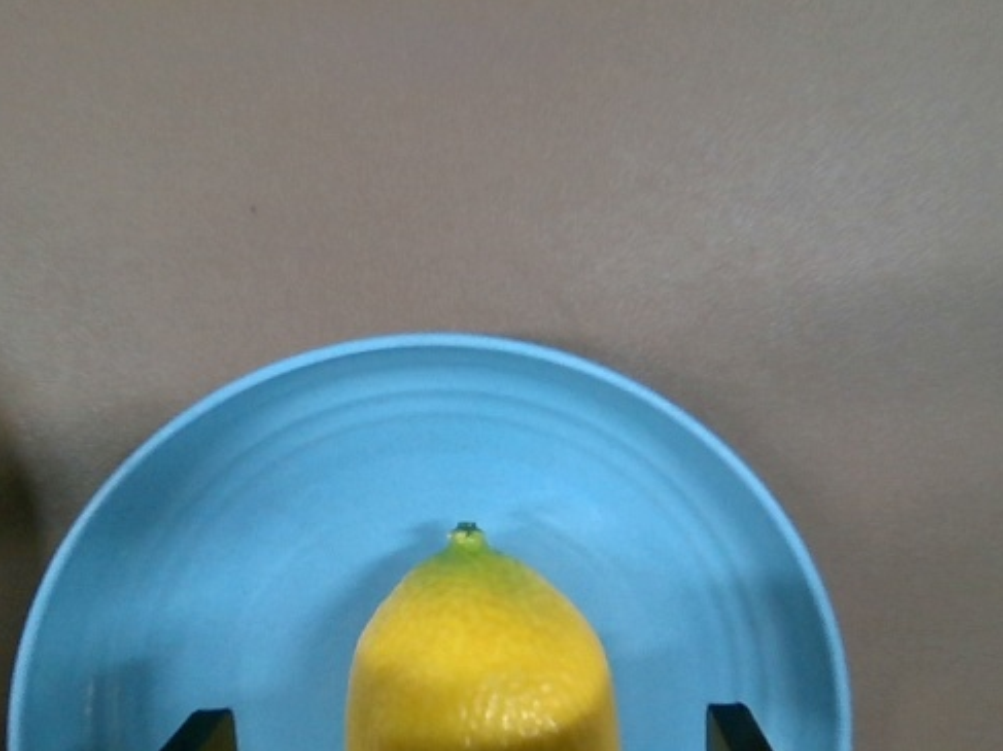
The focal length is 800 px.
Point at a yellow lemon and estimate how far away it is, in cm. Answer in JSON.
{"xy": [480, 725], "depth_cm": 14.6}
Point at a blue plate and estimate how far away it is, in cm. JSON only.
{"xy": [171, 568], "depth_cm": 18.4}
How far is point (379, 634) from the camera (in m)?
0.163
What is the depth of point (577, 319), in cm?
20.1
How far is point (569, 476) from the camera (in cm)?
19.6
